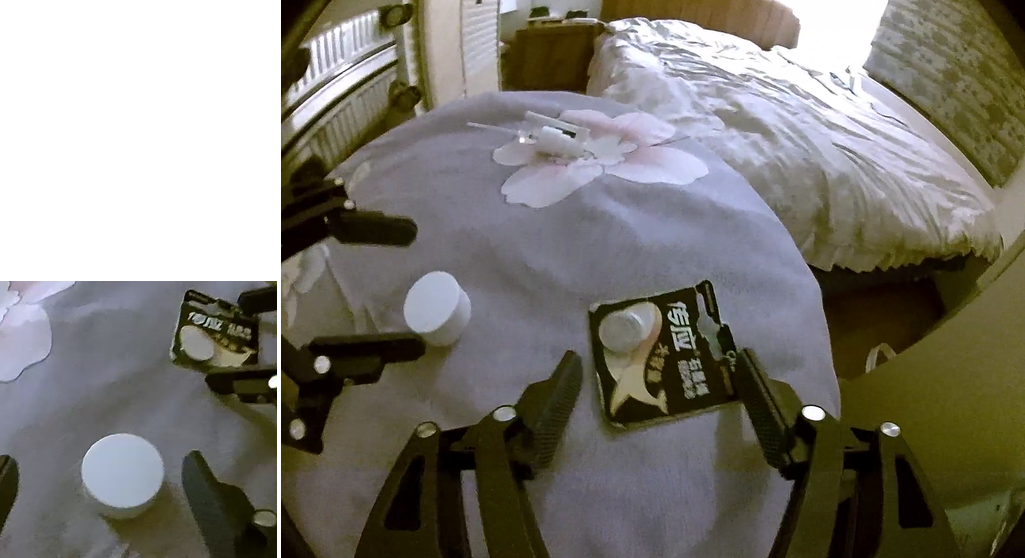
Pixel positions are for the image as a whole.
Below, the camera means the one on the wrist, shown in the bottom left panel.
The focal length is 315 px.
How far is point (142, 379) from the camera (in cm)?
17.6
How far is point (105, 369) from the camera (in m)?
0.180
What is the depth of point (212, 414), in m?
0.163
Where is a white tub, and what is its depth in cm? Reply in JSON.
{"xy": [123, 482], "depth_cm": 12.5}
